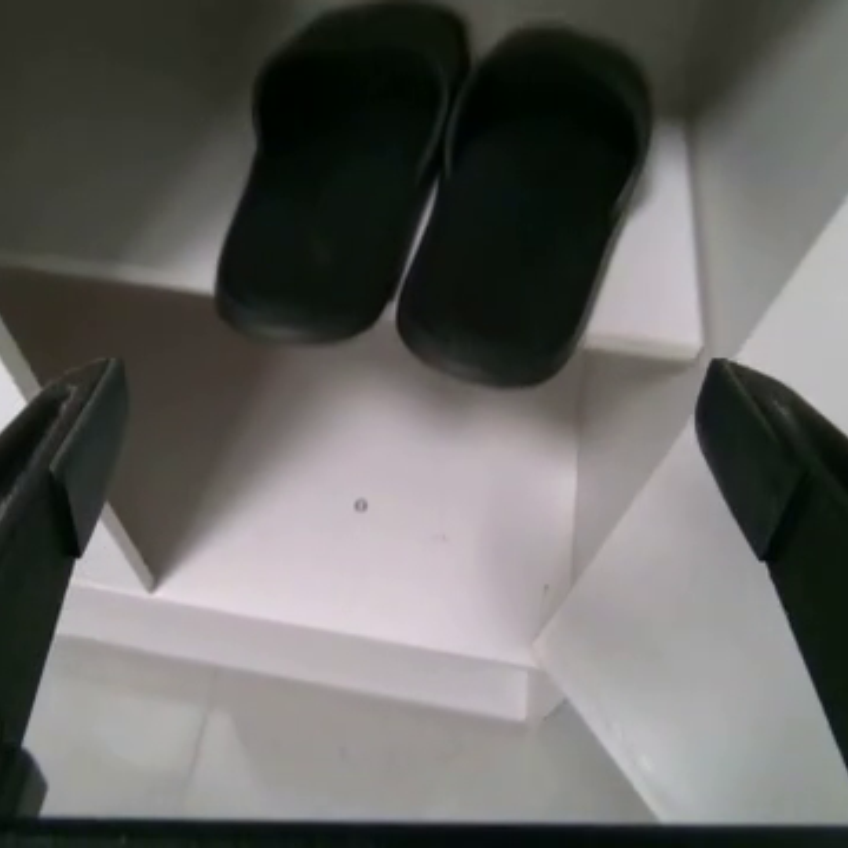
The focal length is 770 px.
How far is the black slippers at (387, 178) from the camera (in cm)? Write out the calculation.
True span ≈ 15.0 cm
Endpoints: (257, 151), (617, 226)
Span in pixels = √((617 - 257)² + (226 - 151)²) = 368 px
Depth = focal length · true span / span in pixels = 770 · 15.0 / 368 = 31.4 cm
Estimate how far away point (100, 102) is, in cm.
39.0
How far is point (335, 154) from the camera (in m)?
0.32
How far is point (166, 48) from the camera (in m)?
0.40
